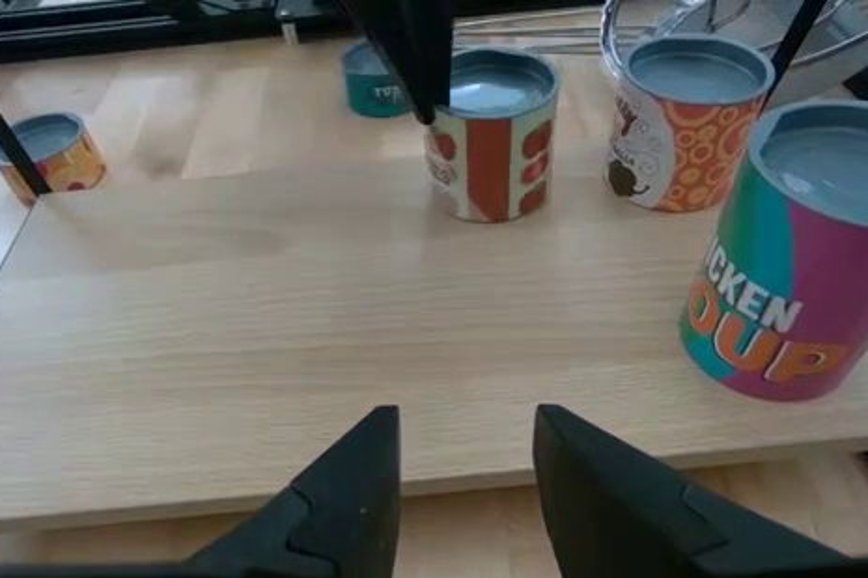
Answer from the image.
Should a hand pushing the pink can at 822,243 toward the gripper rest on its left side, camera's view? No.
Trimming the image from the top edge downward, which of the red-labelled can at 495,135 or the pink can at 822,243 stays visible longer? The pink can.
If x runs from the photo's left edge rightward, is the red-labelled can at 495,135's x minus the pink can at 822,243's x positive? No.
